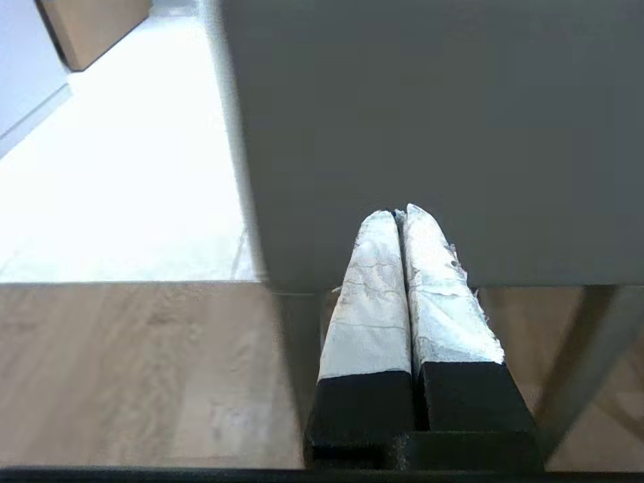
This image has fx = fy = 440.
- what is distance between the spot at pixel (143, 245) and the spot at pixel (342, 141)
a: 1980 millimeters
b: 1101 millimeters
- b: 1101 millimeters
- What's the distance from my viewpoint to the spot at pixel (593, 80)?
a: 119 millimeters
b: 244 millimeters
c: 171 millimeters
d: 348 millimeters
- b: 244 millimeters
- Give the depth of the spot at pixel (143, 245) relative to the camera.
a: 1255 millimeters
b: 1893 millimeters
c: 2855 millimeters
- a: 1255 millimeters
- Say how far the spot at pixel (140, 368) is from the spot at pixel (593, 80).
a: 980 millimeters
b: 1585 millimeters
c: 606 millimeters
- a: 980 millimeters
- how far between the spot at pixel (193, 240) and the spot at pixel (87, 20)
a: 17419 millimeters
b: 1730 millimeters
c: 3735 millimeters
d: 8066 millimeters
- b: 1730 millimeters
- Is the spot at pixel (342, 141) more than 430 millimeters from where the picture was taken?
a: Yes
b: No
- b: No
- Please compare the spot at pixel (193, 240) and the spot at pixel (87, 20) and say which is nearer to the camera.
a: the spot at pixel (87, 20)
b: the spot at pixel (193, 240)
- b: the spot at pixel (193, 240)
